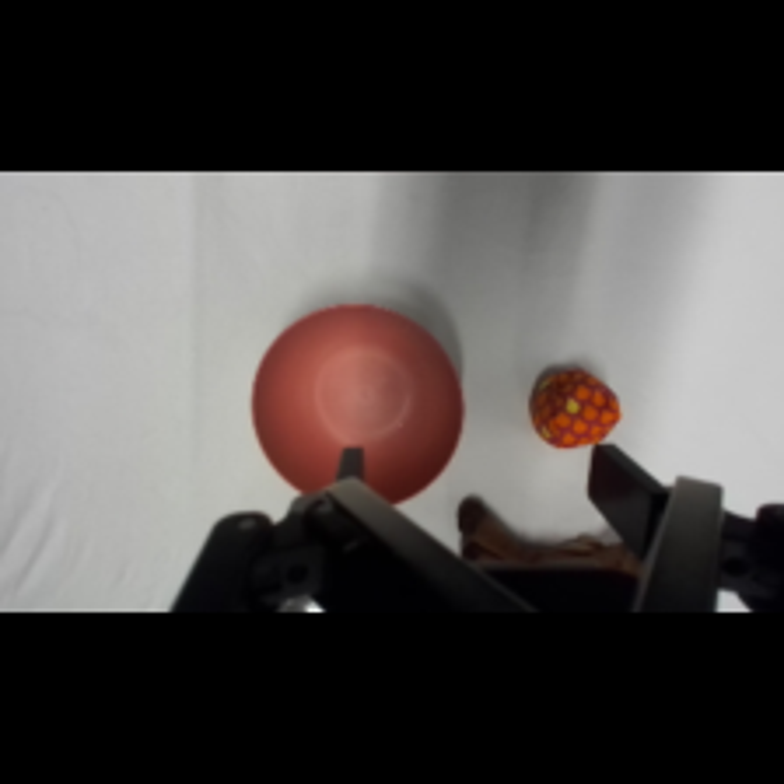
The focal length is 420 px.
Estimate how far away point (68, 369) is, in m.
0.411
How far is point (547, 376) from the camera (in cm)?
38.7
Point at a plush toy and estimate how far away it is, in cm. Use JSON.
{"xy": [568, 411], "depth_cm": 33.7}
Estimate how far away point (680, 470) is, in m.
0.400
